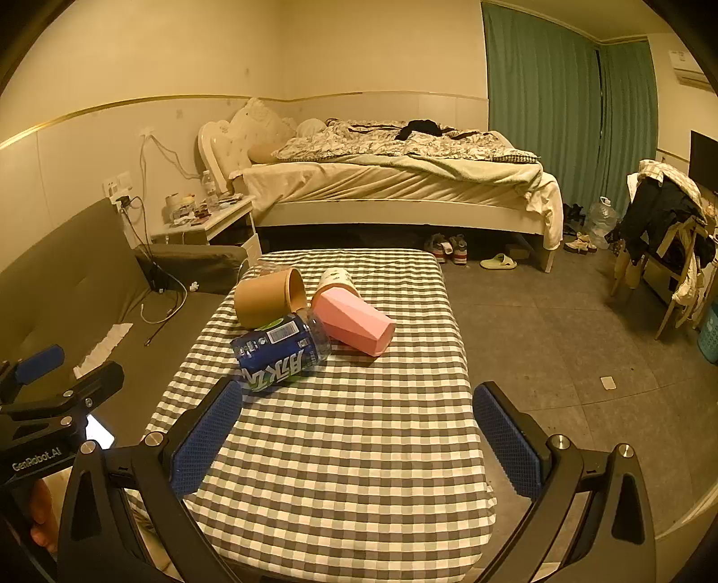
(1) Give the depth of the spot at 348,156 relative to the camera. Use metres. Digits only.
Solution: 1.36
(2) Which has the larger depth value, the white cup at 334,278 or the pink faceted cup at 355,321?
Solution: white cup
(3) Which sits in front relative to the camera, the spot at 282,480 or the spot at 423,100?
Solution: spot at 282,480
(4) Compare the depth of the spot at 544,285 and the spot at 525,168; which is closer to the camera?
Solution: spot at 525,168
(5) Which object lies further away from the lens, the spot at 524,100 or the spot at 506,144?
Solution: spot at 524,100
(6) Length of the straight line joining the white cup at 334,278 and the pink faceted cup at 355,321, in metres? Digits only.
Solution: 0.09
